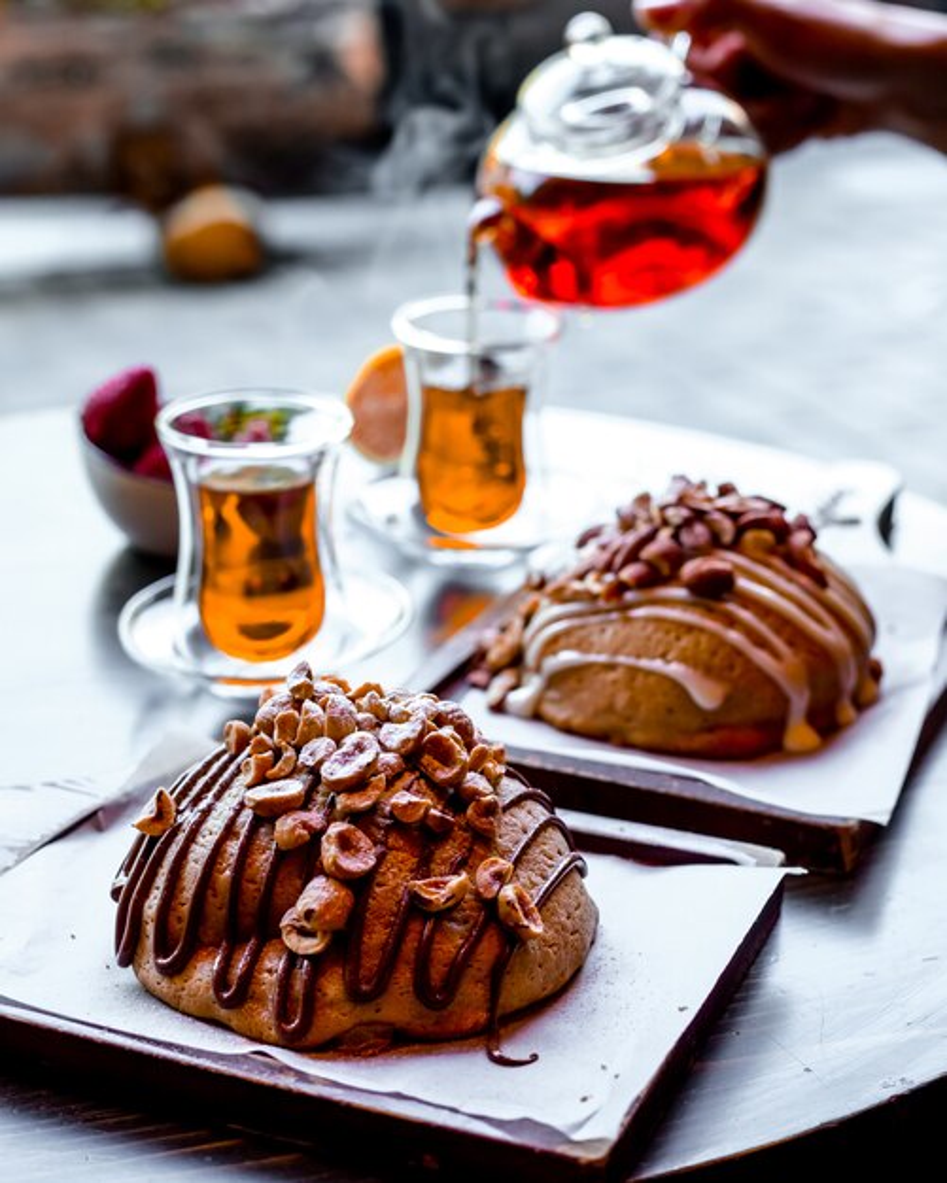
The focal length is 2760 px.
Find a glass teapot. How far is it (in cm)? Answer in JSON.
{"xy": [615, 176], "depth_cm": 99.8}
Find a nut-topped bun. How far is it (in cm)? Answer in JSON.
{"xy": [352, 875], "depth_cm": 75.2}
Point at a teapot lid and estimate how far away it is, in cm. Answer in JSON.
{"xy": [602, 91], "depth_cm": 99.3}
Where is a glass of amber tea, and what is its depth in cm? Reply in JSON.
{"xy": [252, 522], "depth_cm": 94.6}
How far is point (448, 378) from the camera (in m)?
1.03
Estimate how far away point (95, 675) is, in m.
0.96
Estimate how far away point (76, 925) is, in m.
0.80
